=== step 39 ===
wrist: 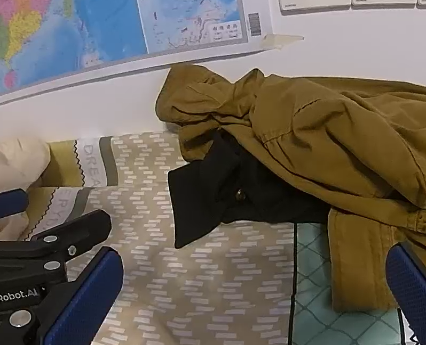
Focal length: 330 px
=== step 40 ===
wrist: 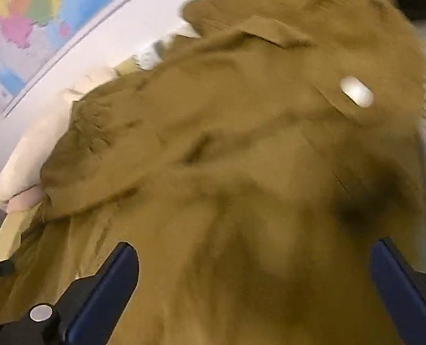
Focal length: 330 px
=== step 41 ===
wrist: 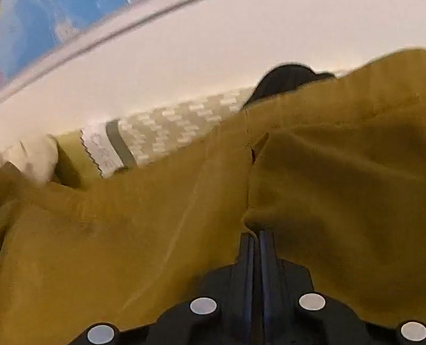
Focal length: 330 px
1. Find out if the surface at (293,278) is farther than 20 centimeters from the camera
No
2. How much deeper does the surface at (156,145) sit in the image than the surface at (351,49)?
About 11.6 centimeters
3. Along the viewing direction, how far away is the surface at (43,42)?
About 32.9 centimeters
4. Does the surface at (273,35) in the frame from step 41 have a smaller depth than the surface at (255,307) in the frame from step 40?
No
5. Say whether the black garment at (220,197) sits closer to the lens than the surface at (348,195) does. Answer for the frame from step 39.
No
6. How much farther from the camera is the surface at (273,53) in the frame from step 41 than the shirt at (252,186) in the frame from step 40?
5.7 centimeters
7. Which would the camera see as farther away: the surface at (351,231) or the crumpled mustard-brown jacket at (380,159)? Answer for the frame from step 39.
The surface at (351,231)
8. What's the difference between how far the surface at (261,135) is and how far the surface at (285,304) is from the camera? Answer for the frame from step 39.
About 5.9 centimeters
